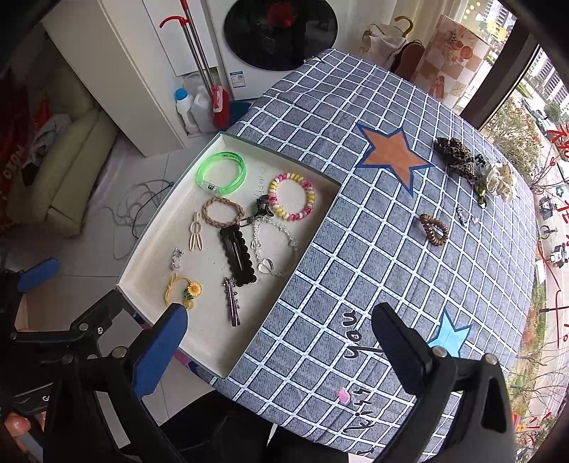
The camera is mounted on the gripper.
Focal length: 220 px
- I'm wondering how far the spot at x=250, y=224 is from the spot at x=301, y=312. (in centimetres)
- about 13.5 centimetres
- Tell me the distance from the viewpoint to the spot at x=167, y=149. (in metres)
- about 1.007 metres
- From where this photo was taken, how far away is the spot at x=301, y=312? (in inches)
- about 10.6 inches
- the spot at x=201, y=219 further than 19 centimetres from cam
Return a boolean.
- true
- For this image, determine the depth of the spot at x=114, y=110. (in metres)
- about 0.633 metres
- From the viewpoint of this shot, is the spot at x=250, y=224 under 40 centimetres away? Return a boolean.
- true
